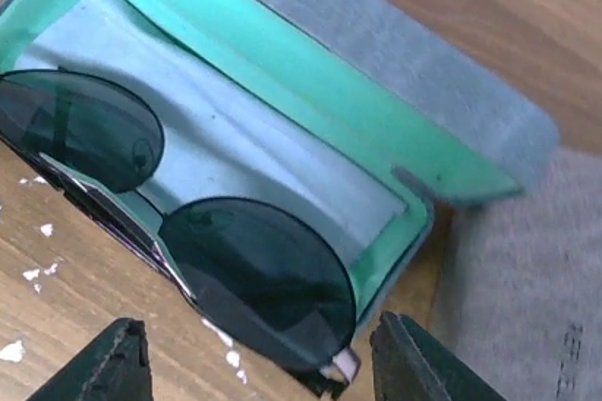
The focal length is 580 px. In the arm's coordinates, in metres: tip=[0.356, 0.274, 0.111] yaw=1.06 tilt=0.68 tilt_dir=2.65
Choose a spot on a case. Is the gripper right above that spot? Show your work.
Case: at (218, 10)
Spot straight below the gripper: (266, 323)
Offset right in the picture: about -0.013 m
Offset up in the picture: about 0.093 m
Picture right, in the arm's axes = (cos(yaw), sin(yaw)) = (cos(1.06), sin(1.06)) = (0.489, 0.872)
Picture up, in the arm's axes = (-sin(yaw), cos(yaw)) = (-0.872, 0.489)
Move = offset right * picture right + offset up * picture up = -0.013 * (0.489, 0.872) + 0.093 * (-0.872, 0.489) = (-0.087, 0.034) m
Target = tip + move = (0.356, 0.274) + (-0.087, 0.034) = (0.269, 0.308) m
Distance to move = sqrt((-0.087)^2 + 0.034^2) = 0.093 m
Lined up (within 0.02 m)? 0.093 >= 0.02, so no
